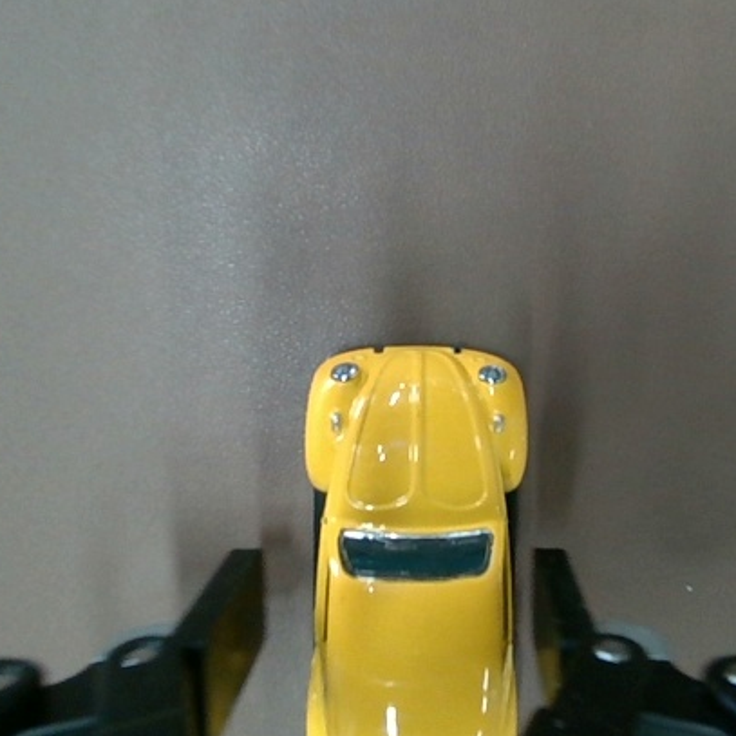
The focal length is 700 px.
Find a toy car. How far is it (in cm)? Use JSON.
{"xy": [409, 568], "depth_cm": 13.1}
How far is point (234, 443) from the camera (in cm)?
16.1
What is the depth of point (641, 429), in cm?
16.5
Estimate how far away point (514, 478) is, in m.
0.144
